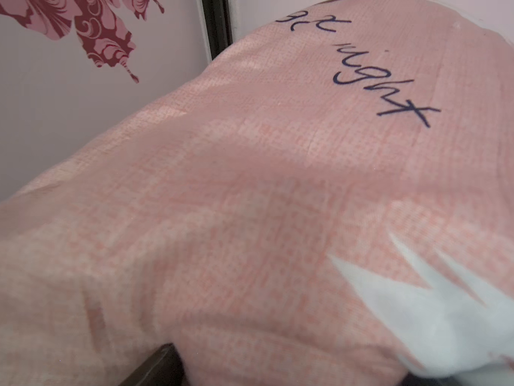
Q: how far are the fingertips from the pink pillow seen at x=333, y=128?
A) 2.5 cm B) 8.8 cm C) 4.7 cm
-> B
